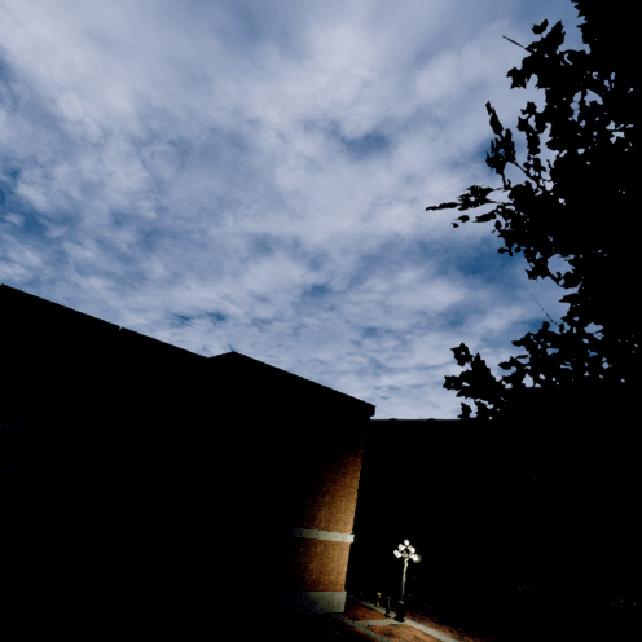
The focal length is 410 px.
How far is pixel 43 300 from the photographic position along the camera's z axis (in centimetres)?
1436

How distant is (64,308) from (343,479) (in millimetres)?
15491

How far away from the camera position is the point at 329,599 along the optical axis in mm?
20073

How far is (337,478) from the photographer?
21837 mm

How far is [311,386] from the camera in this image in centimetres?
2146

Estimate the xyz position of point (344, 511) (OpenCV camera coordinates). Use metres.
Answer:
(1.29, 10.08, 21.77)

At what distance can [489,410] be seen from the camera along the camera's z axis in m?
2.80

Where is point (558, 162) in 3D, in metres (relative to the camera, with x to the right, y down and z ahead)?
(1.99, -1.33, 3.46)

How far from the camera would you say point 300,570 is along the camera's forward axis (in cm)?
1948

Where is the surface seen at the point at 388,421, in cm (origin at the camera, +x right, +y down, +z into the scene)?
(741, 1085, 4464)

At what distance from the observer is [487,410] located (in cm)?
281

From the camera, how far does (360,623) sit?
1913 cm

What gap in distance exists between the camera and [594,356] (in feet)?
6.39
